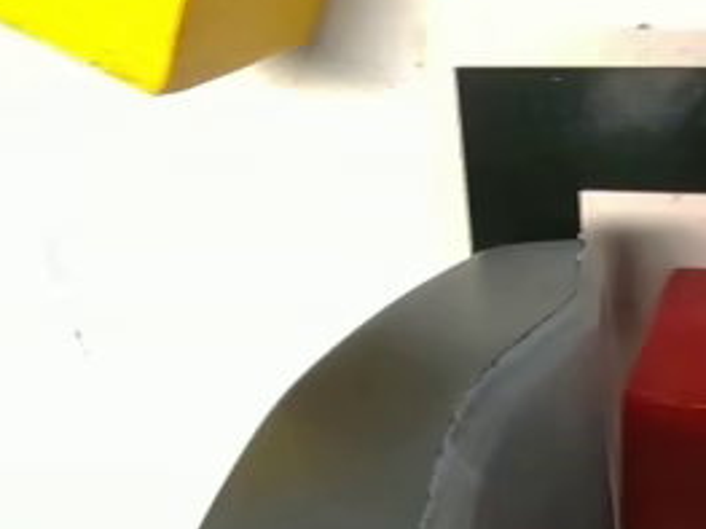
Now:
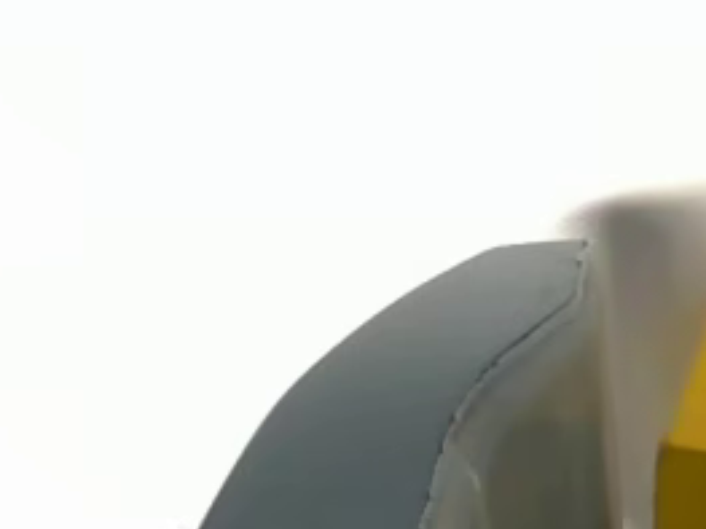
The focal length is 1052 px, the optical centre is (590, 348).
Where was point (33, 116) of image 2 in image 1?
out of view
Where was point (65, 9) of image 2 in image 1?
out of view
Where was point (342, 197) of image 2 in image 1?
out of view
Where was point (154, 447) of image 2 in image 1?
out of view
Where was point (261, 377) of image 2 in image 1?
out of view
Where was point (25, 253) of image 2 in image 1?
out of view
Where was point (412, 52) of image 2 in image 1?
out of view
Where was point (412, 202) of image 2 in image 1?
out of view
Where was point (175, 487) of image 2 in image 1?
out of view
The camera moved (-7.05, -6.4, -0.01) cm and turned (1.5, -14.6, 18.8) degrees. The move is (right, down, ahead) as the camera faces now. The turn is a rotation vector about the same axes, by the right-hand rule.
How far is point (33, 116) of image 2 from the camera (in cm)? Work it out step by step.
Same point in image 1: out of view, so can't triangulate
Depth ≈ 17.5 cm
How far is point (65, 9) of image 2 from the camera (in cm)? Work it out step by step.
Same point in image 1: out of view, so can't triangulate
Depth ≈ 16.3 cm
